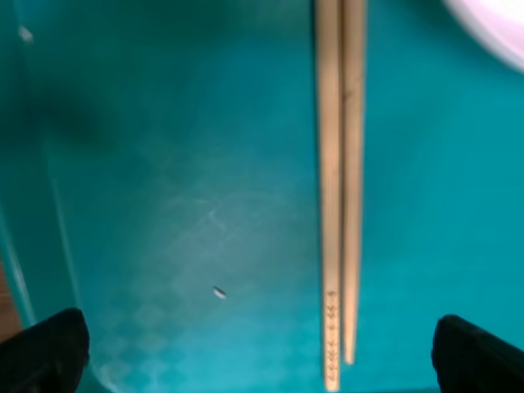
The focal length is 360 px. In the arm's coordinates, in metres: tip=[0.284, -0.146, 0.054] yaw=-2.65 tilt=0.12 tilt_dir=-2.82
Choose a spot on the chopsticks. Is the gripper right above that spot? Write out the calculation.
Chopsticks: pixel (338, 190)
Where the gripper would land: (243, 220)
Error right in the picture ≈ 0.037 m
Error up in the picture ≈ 0.013 m
Picture right, in the arm's axes = (cos(yaw), sin(yaw)) = (cos(-2.65), sin(-2.65)) = (-0.882, -0.472)
Picture up, in the arm's axes = (-sin(yaw), cos(yaw)) = (0.472, -0.882)
Move = error right × picture right + error up × picture up = 0.037 × (-0.882, -0.472) + 0.013 × (0.472, -0.882) = (-0.026, -0.029) m
Goal = tip + move = (0.284, -0.146) + (-0.026, -0.029) = (0.258, -0.175) m
Length of the move = √((-0.026)² + (-0.029)²) = 0.039 m
Lined up (within 0.02 m)? 0.039 ≥ 0.02, so no
